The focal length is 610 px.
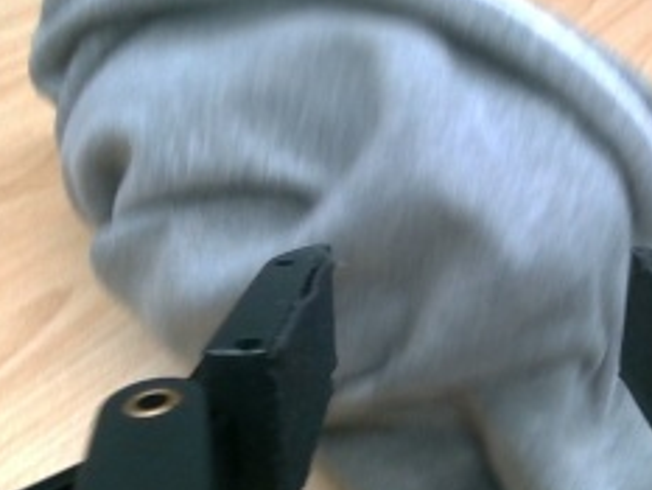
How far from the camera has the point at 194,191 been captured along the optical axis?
0.145 m

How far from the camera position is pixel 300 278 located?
0.090 metres

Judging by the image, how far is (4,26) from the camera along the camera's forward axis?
1.017 ft

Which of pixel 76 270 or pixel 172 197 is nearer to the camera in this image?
pixel 172 197

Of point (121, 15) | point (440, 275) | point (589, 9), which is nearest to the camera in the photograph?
point (440, 275)

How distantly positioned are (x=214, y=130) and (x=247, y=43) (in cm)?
2.2

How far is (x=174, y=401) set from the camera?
2.70 inches

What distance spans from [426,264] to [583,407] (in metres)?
0.065

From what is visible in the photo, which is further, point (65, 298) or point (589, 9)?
point (589, 9)

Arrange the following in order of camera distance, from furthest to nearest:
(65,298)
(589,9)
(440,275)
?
(589,9), (65,298), (440,275)

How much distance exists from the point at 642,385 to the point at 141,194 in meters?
0.115

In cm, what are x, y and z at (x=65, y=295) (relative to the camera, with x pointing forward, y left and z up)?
(21.5, 8.5, -1.7)

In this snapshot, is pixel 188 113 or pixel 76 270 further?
pixel 76 270

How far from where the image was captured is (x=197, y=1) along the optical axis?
15.1 cm

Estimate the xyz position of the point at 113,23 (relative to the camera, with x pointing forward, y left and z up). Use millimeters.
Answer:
(160, 52, 55)

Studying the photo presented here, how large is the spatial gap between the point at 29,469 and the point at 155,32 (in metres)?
0.124

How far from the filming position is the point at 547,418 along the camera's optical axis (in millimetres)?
150

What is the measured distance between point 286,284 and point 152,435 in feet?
0.103

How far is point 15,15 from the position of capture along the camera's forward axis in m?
0.315

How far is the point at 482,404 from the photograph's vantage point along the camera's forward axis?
15.2 cm

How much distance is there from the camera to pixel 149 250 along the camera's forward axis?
0.144 metres

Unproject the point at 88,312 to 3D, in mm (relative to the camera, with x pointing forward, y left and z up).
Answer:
(210, 76, -22)

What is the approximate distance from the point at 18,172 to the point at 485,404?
0.654ft
